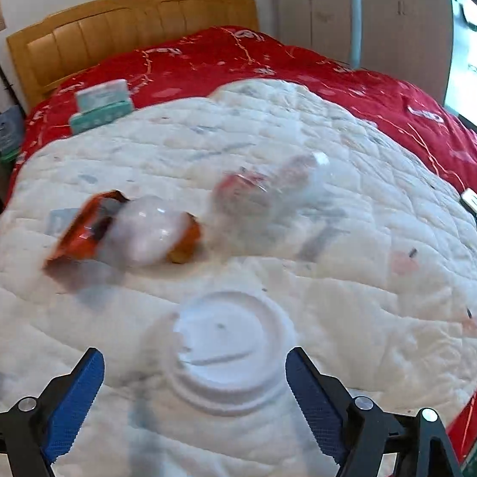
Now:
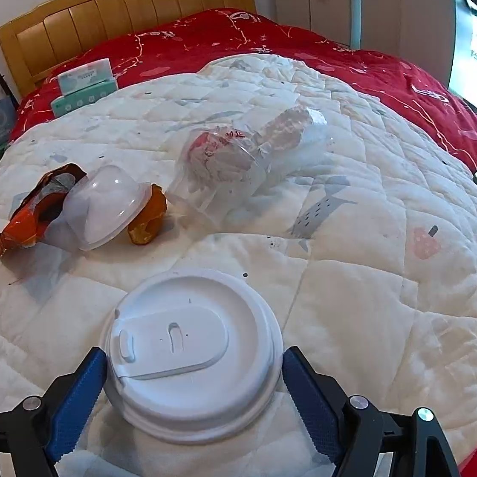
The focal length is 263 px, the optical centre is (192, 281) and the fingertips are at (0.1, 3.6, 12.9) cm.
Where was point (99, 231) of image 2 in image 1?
[146, 252]
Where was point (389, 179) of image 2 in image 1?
[379, 208]
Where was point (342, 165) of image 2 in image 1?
[340, 197]
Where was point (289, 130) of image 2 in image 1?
[299, 172]
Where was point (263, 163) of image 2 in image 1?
[278, 200]
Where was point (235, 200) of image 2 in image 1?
[255, 229]
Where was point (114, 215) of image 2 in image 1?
[159, 239]
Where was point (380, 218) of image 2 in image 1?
[369, 245]
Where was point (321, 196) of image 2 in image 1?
[322, 226]
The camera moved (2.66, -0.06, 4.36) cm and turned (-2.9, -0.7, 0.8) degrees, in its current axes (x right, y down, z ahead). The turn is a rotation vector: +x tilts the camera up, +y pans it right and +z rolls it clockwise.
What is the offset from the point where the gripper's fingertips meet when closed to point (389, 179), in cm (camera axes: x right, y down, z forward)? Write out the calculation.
Same point in image 1: (379, 208)
Lens distortion: too large to triangulate
Depth ≈ 18.5 cm
Right of the camera ≈ 18.8 cm
Down from the camera ≈ -9.7 cm
From the fingertips = (right, down, depth) − fingertips = (18.8, -9.7, 18.5) − (0.1, 3.6, 12.9) = (18.7, -13.3, 5.6) cm
Is that point where the fingertips would close? no
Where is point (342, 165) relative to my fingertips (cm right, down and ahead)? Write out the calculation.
Same point in image 1: (340, 197)
Lens distortion: too large to triangulate
Depth ≈ 20.1 cm
Right of the camera ≈ 14.1 cm
Down from the camera ≈ -10.9 cm
From the fingertips = (right, down, depth) − fingertips = (14.1, -10.9, 20.1) − (0.1, 3.6, 12.9) = (14.0, -14.5, 7.2) cm
Is that point where the fingertips would close? no
